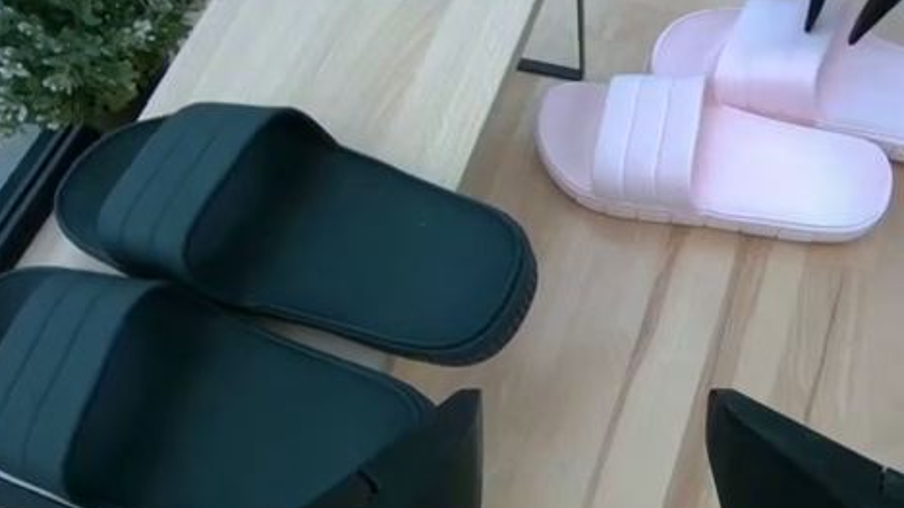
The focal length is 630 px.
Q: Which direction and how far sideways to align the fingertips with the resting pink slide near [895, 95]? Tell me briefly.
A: 24.2 cm to the right or so.
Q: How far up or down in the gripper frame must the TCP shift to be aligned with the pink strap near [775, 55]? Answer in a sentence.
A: Shift 6.9 cm up.
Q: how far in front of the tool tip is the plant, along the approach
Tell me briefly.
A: 29.9 cm or so.
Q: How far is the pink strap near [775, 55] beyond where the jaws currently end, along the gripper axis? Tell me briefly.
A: Roughly 36.5 cm ahead of the tips.
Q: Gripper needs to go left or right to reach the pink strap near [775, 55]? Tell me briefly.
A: Right, that's it.
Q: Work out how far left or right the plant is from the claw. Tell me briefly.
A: Should be 29.7 cm to the left.
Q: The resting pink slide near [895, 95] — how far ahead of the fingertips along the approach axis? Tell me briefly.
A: 36.8 cm in the pointing direction.
